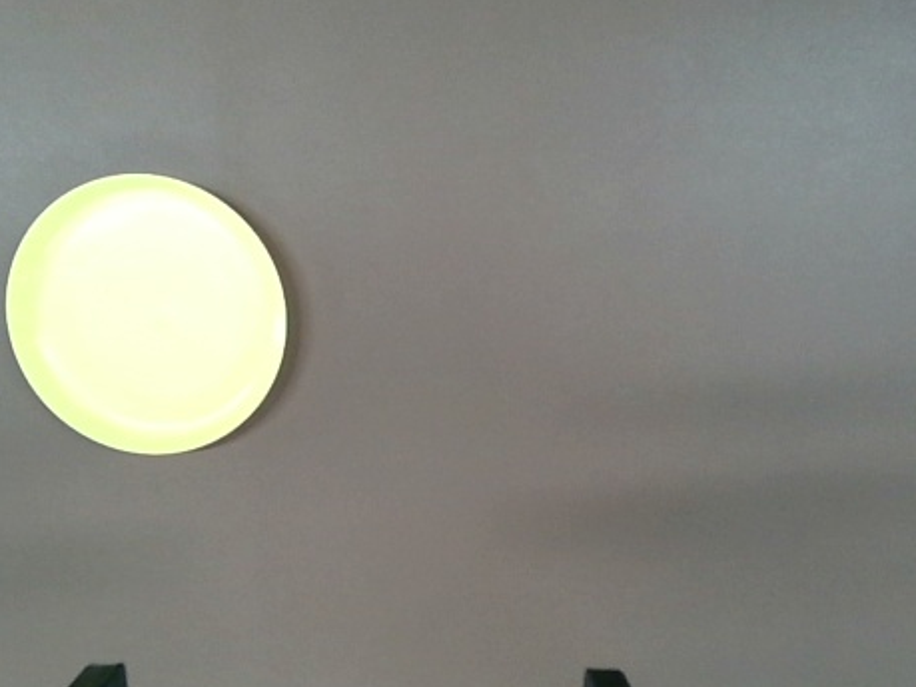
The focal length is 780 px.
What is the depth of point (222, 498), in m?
0.55
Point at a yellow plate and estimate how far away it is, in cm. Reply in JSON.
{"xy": [146, 304], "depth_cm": 52.3}
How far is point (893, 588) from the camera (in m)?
0.57
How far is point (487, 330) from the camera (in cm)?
53.0
